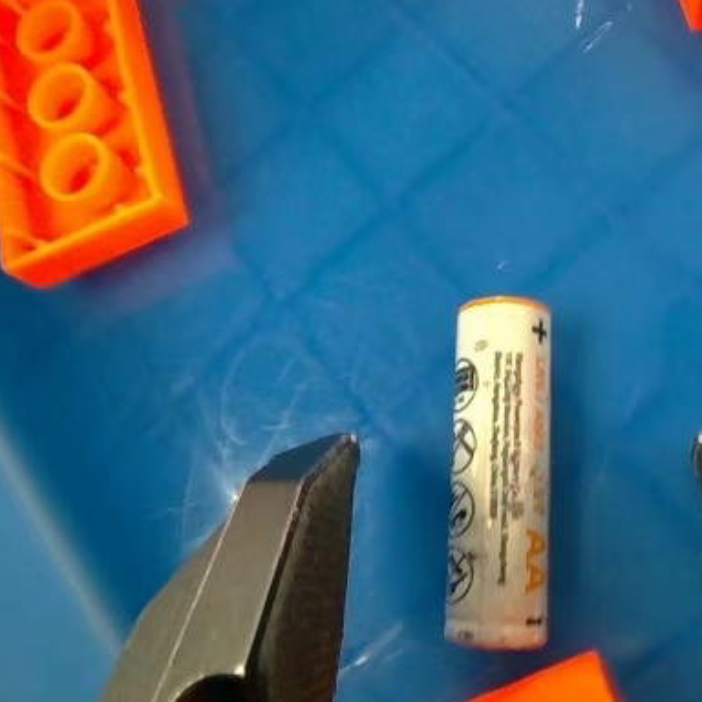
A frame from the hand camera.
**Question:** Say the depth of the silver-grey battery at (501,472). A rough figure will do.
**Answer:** Seen from the camera, the silver-grey battery at (501,472) lies at a depth of 10 centimetres.

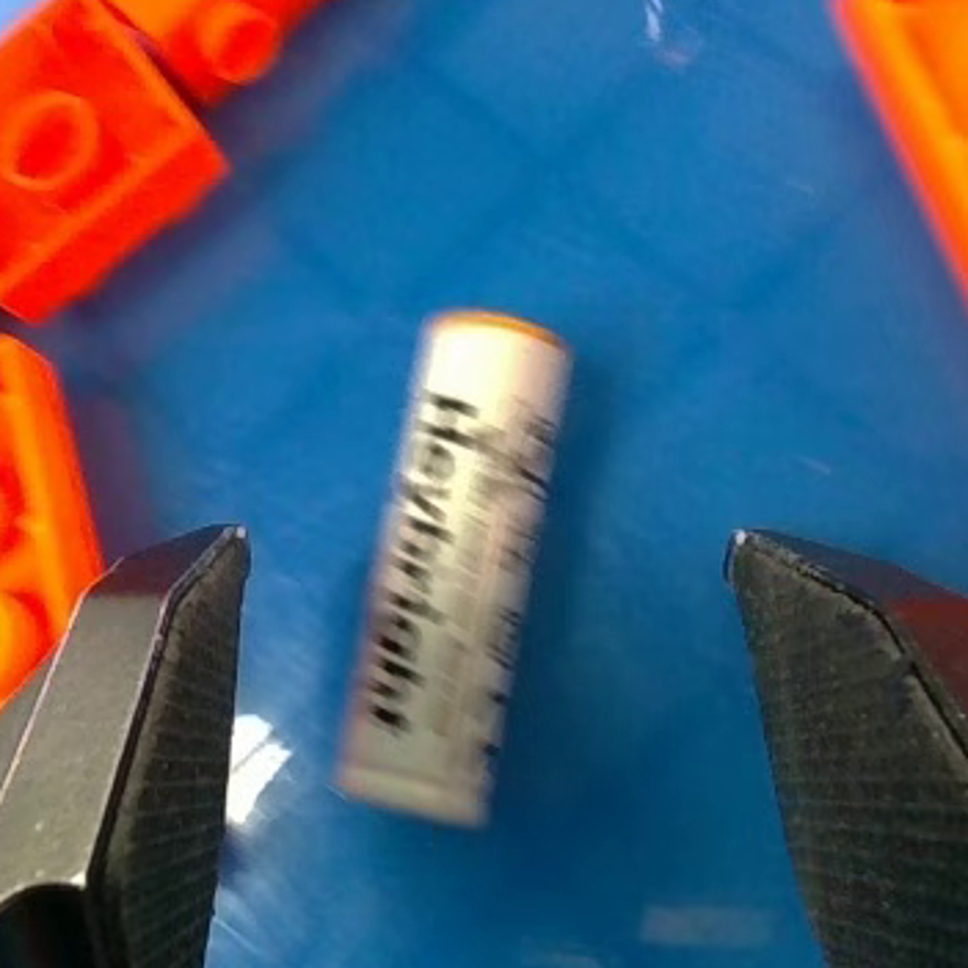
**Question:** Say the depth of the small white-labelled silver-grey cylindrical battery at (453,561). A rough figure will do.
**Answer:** Seen from the camera, the small white-labelled silver-grey cylindrical battery at (453,561) lies at a depth of 11 centimetres.

